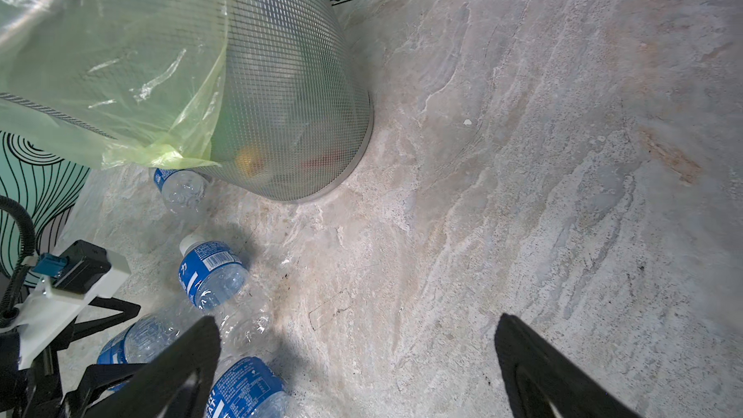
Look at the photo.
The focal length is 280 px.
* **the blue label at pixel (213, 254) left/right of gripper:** left
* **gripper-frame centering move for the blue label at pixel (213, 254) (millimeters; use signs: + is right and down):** [-166, 146]
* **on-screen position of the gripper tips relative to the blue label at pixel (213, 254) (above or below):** below
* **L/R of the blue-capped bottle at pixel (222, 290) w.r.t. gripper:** left
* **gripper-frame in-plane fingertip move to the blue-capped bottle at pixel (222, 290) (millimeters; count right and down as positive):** [-149, 169]
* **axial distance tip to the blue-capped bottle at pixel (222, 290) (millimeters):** 167
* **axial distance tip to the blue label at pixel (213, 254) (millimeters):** 198
